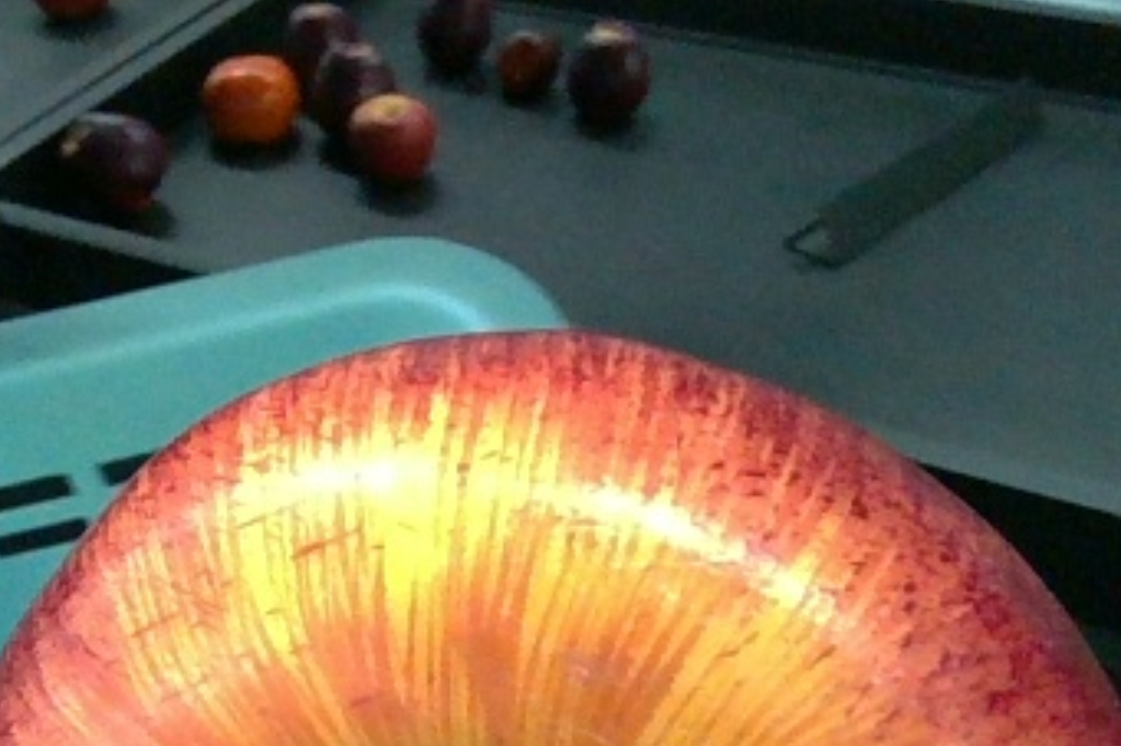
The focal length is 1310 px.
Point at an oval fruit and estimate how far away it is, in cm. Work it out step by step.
Position in the image: (251, 90)
Edges: (202, 101), (300, 101)
Size in the image = 300 - 202 = 98 px
Physical size ~ 8.8 cm
Distance from the camera = focal length * physical size / size in the image = 1310 * 8.8 / 98 = 117.6 cm
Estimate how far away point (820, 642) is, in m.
0.06
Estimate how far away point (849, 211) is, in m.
1.01
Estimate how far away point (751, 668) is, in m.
0.06
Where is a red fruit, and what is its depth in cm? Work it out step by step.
Position in the image: (392, 133)
Edges: (391, 93), (391, 185)
Size in the image = 185 - 93 = 92 px
Physical size ~ 7.7 cm
Distance from the camera = focal length * physical size / size in the image = 1310 * 7.7 / 92 = 109.6 cm
